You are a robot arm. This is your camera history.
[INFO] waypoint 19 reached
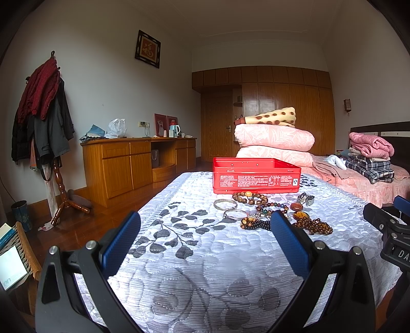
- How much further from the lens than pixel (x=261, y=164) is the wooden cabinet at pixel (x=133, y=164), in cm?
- 109.8 centimeters
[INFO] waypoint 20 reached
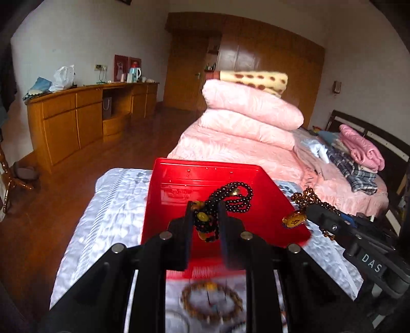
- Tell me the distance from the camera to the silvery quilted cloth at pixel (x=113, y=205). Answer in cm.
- 26.2 centimeters
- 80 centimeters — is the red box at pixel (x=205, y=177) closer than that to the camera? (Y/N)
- Y
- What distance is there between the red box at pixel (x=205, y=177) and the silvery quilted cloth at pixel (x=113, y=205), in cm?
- 21.2 centimeters
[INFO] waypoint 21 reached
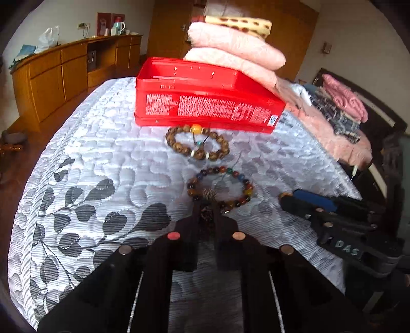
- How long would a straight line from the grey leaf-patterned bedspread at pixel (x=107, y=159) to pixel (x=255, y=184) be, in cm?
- 17.0 centimeters
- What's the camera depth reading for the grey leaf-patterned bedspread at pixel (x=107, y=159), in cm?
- 15.0 centimeters
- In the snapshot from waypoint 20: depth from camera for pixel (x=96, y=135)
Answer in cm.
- 137.6 centimeters
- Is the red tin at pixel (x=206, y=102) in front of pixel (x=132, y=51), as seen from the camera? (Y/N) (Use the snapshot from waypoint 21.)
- Y
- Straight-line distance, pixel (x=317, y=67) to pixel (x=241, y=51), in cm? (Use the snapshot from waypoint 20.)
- 177.2 centimeters
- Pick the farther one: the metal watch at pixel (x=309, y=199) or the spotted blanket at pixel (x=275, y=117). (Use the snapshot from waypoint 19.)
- the spotted blanket
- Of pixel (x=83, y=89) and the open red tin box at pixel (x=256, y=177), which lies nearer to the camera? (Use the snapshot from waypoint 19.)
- the open red tin box at pixel (x=256, y=177)
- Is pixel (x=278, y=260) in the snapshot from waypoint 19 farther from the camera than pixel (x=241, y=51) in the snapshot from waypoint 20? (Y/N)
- N
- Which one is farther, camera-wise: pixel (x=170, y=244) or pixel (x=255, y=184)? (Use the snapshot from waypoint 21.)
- pixel (x=255, y=184)
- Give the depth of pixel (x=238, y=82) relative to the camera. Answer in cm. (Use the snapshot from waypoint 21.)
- 38.5 centimeters
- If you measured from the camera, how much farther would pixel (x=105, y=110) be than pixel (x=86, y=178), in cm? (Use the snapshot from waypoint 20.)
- 45.7 centimeters
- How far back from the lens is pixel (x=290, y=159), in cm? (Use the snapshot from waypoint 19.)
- 108.6 centimeters
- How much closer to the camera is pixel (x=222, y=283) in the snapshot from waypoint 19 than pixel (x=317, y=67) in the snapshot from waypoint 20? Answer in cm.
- 216.3 centimeters
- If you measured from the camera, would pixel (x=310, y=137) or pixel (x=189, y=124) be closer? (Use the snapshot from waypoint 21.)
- pixel (x=189, y=124)
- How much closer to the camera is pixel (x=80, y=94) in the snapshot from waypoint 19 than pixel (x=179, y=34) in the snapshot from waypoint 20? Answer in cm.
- 157.7 centimeters
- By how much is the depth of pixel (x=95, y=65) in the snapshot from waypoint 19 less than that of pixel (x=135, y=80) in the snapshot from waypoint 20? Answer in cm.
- 51.4 centimeters
